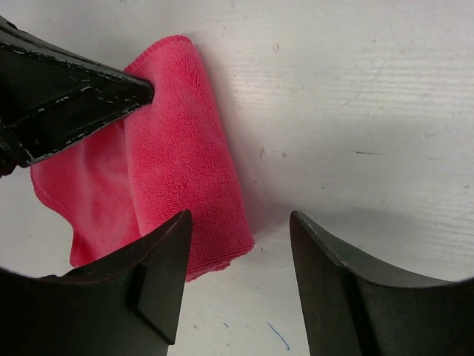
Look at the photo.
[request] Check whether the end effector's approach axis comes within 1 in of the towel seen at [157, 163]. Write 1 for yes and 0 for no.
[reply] 0
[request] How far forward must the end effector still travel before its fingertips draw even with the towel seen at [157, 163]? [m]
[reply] 0.04 m in the pointing direction.
